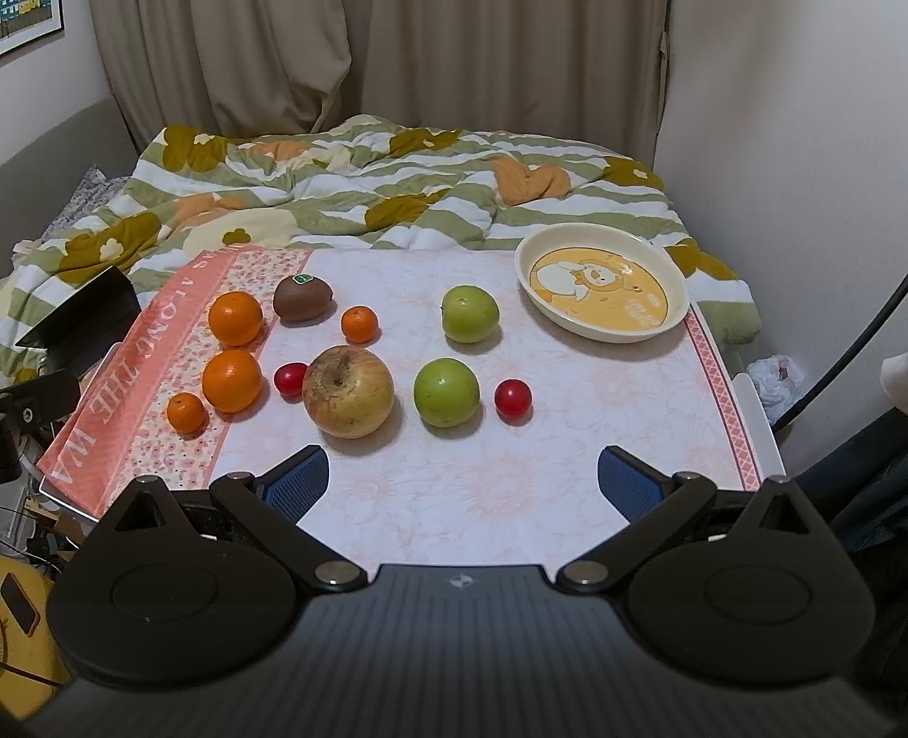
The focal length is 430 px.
- If I drew a straight line from the green striped floral quilt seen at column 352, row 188 to the large yellow-brown apple seen at column 348, row 391, how long would it be?
(A) 818 millimeters (B) 380 millimeters
- (A)
- Which is the more faraway one, the yellow cartoon or the kiwi?
(A) the yellow cartoon (B) the kiwi
- (A)
- Of the large yellow-brown apple and the green striped floral quilt, which is a longer way from the camera?
(A) the large yellow-brown apple (B) the green striped floral quilt
- (B)
- Wider than 100 millimeters? I mean the large yellow-brown apple.
(A) Yes (B) No
- (B)
